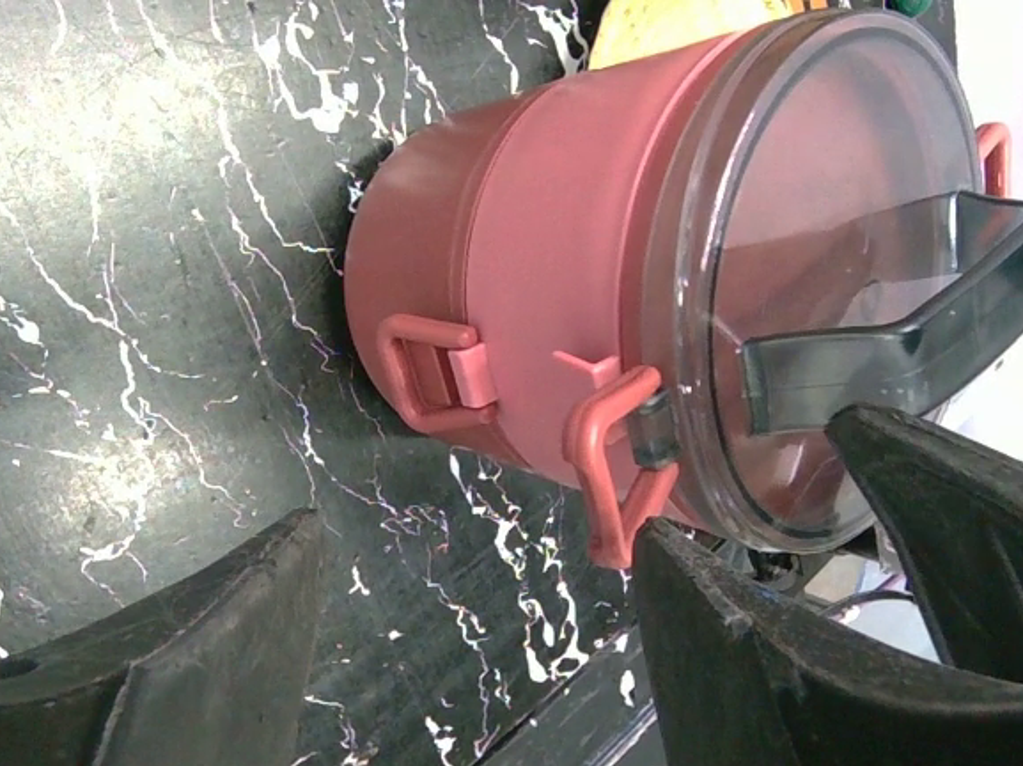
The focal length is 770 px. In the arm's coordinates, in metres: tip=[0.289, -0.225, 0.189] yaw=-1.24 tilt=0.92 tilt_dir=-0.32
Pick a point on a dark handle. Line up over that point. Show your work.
Dark handle: pixel (901, 364)
Going straight down, the gripper lands at: (191, 410)
Error right in the picture: about 0.083 m
Error up in the picture: about 0.029 m
Picture right, in the arm's axes = (cos(yaw), sin(yaw)) = (cos(-1.24), sin(-1.24)) = (0.325, -0.946)
Picture up, in the arm's axes = (-sin(yaw), cos(yaw)) = (0.946, 0.325)
Move = error right * picture right + error up * picture up = 0.083 * (0.325, -0.946) + 0.029 * (0.946, 0.325) = (0.054, -0.069) m
Target = tip + move = (0.289, -0.225) + (0.054, -0.069) = (0.343, -0.294) m
Distance to move = sqrt(0.054^2 + (-0.069)^2) = 0.088 m
Lined up already (within 0.02 m)? 0.088 >= 0.02, so no
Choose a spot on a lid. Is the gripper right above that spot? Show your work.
Lid: pixel (828, 231)
Going straight down, the gripper lands at: (191, 410)
Error right in the picture: about 0.107 m
Error up in the picture: about 0.059 m
Picture right, in the arm's axes = (cos(yaw), sin(yaw)) = (cos(-1.24), sin(-1.24)) = (0.325, -0.946)
Picture up, in the arm's axes = (-sin(yaw), cos(yaw)) = (0.946, 0.325)
Move = error right * picture right + error up * picture up = 0.107 * (0.325, -0.946) + 0.059 * (0.946, 0.325) = (0.091, -0.082) m
Target = tip + move = (0.289, -0.225) + (0.091, -0.082) = (0.380, -0.307) m
Distance to move = sqrt(0.091^2 + (-0.082)^2) = 0.122 m
Lined up (within 0.02 m)? 0.122 >= 0.02, so no
